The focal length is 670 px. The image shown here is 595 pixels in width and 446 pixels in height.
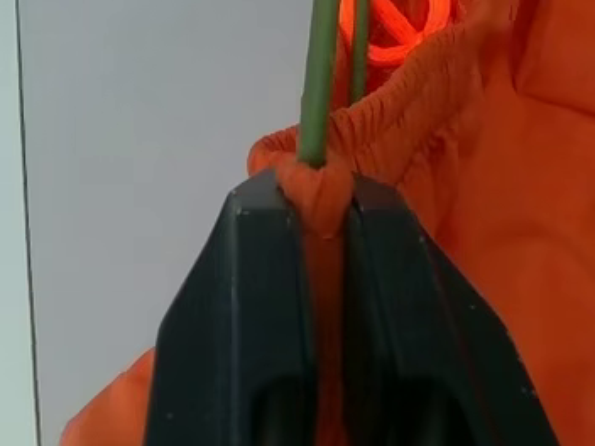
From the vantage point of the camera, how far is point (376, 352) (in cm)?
6.6

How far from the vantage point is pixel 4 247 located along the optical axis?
31.5 cm

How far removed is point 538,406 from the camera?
2.58 inches

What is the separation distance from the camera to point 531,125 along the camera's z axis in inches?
9.07

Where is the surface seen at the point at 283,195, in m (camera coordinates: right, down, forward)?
(-0.002, -0.003, 0.080)

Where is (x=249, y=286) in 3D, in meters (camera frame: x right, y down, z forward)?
(-0.005, 0.006, 0.068)

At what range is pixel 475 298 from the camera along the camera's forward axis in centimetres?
7.1

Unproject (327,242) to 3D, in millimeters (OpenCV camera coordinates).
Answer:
(3, 2, 80)

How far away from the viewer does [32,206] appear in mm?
316

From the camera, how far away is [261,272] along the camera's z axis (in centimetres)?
6.9

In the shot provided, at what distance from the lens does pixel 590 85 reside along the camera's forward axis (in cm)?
22.6

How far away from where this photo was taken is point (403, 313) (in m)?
0.068

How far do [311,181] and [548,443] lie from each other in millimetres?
36
